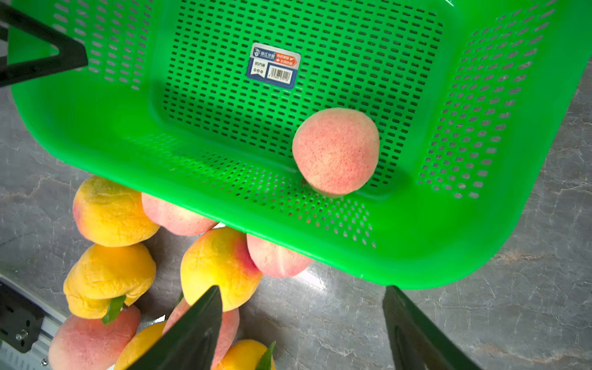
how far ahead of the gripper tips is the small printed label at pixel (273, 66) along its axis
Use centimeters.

Approximately 18.9 cm.

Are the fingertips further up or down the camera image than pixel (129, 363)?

Up.

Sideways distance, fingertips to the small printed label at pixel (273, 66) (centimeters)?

3.0 cm to the left.

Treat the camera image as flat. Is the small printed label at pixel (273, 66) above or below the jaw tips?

Above.

